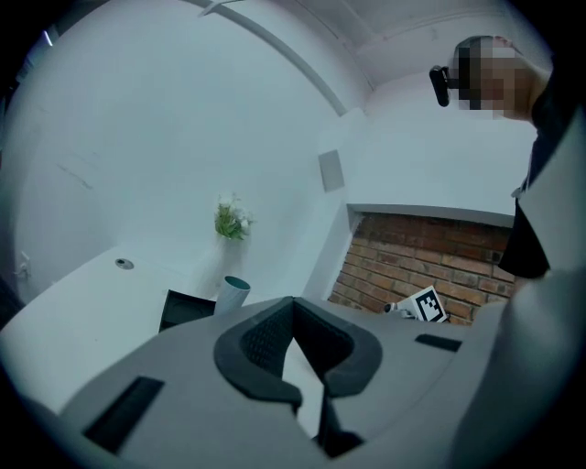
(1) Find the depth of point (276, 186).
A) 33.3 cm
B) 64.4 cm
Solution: B
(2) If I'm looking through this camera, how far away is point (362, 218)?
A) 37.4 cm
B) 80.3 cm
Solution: B
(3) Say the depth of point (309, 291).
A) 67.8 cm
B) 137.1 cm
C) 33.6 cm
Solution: A
